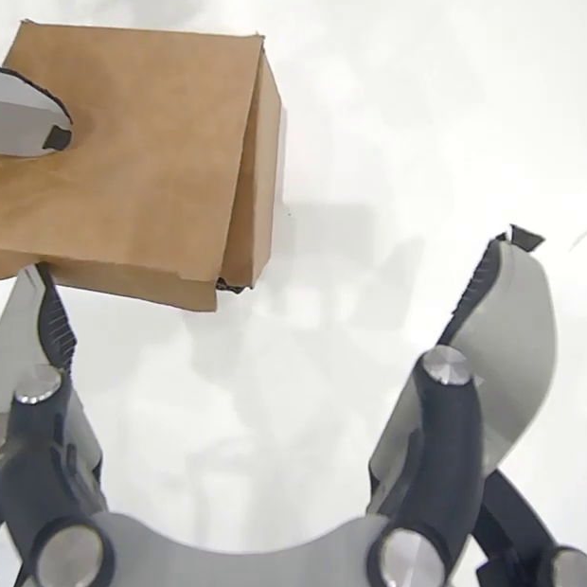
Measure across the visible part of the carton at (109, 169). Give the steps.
Physical size ~ 8.0 cm
Endpoints: (92, 289), (130, 29)
Size in pixels = sqrt((130 - 92)**2 + (289 - 29)**2) = 263 px
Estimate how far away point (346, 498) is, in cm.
24.4
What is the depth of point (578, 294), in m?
0.210
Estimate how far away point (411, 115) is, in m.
0.209
